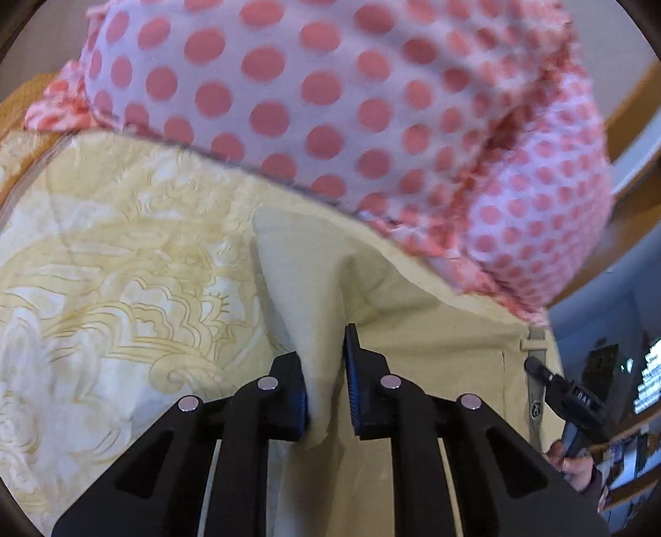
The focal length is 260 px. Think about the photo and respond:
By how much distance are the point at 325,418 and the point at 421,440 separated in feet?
0.17

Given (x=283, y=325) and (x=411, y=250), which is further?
(x=411, y=250)

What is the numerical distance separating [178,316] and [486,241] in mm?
357

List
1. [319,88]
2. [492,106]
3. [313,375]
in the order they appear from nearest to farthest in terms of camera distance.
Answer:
[313,375], [319,88], [492,106]

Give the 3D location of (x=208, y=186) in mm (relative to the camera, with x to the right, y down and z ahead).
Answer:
(-85, -57, 161)

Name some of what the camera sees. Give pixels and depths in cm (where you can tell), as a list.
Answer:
- yellow patterned bedspread (120, 288): 9.8 cm
- wooden headboard ledge (644, 195)

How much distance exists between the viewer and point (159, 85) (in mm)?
120

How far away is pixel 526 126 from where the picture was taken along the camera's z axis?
0.824ft

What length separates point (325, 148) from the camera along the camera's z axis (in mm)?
182

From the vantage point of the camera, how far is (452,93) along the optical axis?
0.557 feet

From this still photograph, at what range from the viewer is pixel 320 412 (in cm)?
9.5

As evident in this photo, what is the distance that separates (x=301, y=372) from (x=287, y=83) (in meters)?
0.17

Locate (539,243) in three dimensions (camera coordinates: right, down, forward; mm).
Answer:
(309, -36, 293)

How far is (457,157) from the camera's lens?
0.727ft

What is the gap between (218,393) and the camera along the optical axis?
10.3 centimetres

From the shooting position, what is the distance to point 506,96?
17.8cm

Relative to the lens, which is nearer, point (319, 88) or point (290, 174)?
point (319, 88)

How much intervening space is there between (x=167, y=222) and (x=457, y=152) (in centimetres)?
25.3
